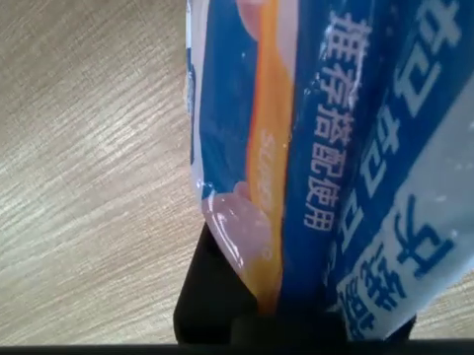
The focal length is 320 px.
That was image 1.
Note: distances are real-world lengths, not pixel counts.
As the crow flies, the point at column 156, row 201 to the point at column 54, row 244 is 8 centimeters.
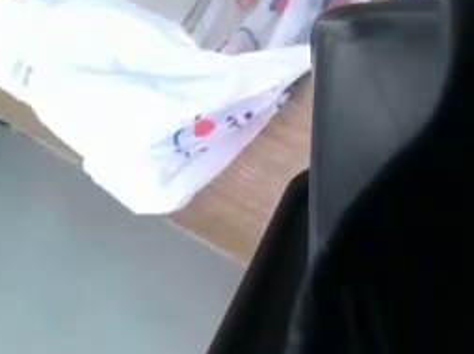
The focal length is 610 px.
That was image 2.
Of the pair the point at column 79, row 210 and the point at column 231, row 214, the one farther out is the point at column 79, row 210.
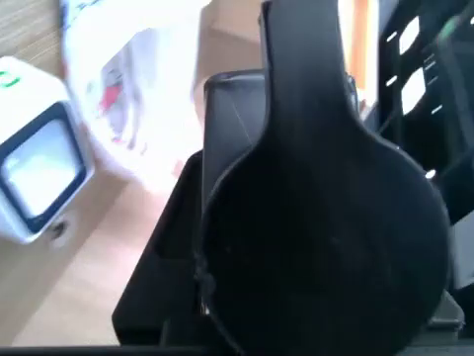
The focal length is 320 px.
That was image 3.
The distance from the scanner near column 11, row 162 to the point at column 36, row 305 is 29 centimeters.
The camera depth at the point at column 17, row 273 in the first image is 21 centimeters.
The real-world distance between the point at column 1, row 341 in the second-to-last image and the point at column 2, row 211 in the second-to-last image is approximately 32 centimeters.
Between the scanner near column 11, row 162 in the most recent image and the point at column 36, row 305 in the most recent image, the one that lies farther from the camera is the point at column 36, row 305 in the most recent image.
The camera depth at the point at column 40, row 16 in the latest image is 26 centimeters.
